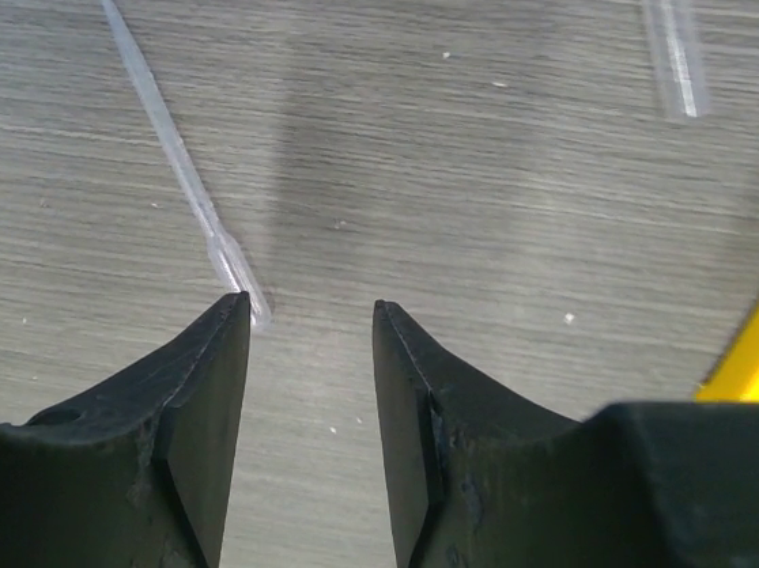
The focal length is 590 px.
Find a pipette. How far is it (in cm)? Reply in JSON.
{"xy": [233, 269], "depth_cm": 23.3}
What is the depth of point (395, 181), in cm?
21.9
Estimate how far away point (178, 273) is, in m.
0.236
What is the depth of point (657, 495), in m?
0.031
